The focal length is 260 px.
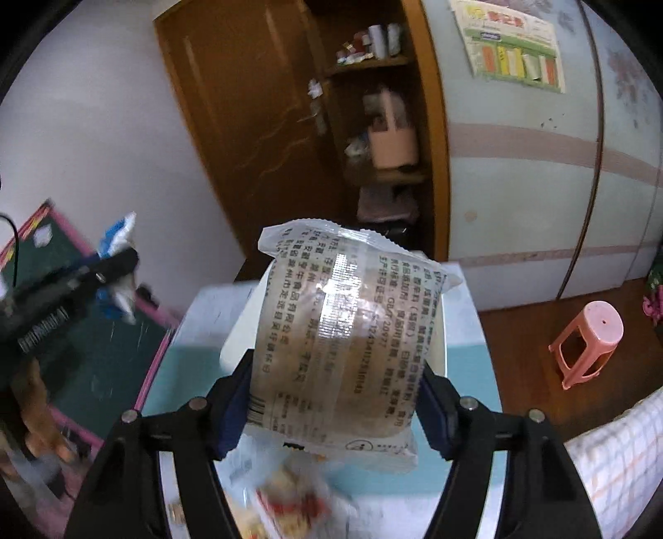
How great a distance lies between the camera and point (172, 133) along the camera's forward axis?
41.18 inches

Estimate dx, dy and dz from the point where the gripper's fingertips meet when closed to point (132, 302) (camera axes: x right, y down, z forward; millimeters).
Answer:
(-142, -24, 8)

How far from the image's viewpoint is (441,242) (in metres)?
0.87

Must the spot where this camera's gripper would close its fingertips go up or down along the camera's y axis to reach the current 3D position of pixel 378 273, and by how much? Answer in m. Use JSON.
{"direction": "up", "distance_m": 0.041}

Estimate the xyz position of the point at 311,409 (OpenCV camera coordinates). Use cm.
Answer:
(-0.7, 4.5, 8.4)

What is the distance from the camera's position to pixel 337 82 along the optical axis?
975 millimetres

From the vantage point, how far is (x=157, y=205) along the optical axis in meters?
1.02

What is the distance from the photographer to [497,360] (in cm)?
92.3

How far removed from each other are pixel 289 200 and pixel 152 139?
93.6 centimetres

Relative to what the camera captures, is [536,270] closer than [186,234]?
Yes

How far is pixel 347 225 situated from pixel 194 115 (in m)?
1.24

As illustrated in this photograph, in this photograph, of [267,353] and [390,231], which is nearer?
[267,353]

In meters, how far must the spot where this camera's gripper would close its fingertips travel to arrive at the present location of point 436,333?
0.24

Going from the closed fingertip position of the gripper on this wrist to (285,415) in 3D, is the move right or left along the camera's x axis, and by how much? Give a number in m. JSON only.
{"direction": "left", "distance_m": 0.018}

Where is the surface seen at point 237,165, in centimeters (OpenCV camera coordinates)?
(-58.9, -74.1, 136.7)

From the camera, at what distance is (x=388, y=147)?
80.3 cm

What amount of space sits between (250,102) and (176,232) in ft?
2.73

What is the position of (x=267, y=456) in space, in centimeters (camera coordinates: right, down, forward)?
(-8.6, 22.5, 27.0)

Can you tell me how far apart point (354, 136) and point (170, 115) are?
1095 mm

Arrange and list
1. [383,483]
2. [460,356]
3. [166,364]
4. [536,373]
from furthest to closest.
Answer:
[536,373]
[166,364]
[460,356]
[383,483]

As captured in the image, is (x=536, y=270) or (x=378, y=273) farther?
(x=536, y=270)

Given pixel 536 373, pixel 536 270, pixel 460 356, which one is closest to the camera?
pixel 460 356

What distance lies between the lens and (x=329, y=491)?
22.2 cm

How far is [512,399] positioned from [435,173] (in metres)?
0.93

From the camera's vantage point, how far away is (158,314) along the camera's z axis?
724mm

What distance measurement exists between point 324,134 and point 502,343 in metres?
1.40

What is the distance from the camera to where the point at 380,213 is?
1.10 meters
